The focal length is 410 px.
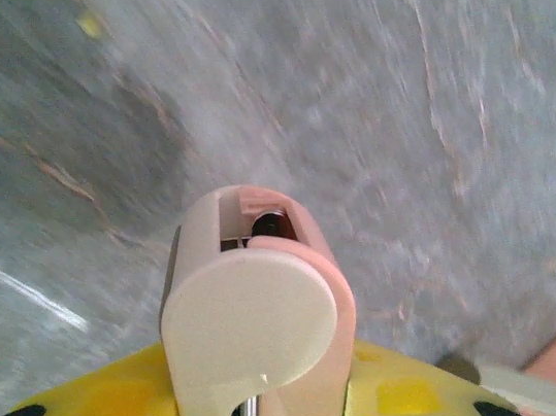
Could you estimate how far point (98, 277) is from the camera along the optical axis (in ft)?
0.362

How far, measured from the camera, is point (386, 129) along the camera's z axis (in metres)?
0.140

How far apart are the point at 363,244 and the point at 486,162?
69 millimetres

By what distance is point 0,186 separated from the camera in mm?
87

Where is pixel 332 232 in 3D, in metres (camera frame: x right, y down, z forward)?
(0.020, 0.009, 0.151)

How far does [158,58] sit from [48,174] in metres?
0.037

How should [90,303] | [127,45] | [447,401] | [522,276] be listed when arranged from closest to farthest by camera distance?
1. [447,401]
2. [127,45]
3. [90,303]
4. [522,276]

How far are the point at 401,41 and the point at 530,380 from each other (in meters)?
0.218

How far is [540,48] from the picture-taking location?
0.162 metres

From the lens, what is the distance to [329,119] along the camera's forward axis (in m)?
0.125

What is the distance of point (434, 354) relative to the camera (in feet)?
0.843

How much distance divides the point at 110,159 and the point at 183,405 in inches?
2.40

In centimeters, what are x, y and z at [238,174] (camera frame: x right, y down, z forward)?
(-1.1, -1.0, 11.8)

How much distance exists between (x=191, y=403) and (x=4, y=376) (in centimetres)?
8.1

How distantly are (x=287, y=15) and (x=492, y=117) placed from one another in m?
0.108

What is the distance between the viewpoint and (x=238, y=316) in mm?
60

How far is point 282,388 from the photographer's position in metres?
0.067

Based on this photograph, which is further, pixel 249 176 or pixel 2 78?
pixel 249 176

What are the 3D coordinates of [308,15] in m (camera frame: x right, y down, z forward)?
(0.008, -0.050, 0.106)

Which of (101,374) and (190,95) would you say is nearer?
(101,374)

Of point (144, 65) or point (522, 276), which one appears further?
point (522, 276)

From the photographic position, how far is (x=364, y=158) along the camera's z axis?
141 millimetres

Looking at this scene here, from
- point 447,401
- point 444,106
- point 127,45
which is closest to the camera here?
point 447,401
